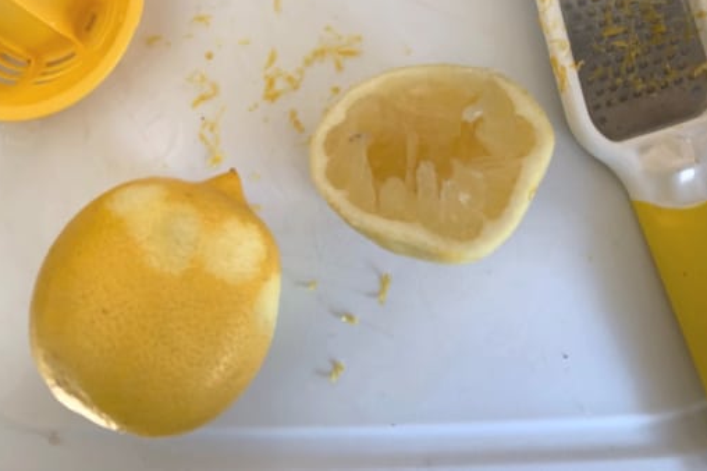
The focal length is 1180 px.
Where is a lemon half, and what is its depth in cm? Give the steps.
Position in the image: (156, 305)
Edges: (75, 411), (240, 186)
Apparent span = √((240 − 75)² + (411 − 186)²) = 279 px
True span ≈ 8.1 cm
Depth = focal length × true span ÷ apparent span = 1180 × 8.1 ÷ 279 = 34.3 cm
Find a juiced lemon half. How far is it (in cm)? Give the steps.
Position in the image: (433, 160)
Edges: (311, 166), (550, 155)
Apparent span = √((550 − 311)² + (166 − 155)²) = 239 px
True span ≈ 7.6 cm
Depth = focal length × true span ÷ apparent span = 1180 × 7.6 ÷ 239 = 37.5 cm
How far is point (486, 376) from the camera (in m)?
0.38
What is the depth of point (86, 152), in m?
0.41
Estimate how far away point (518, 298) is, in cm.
38.9
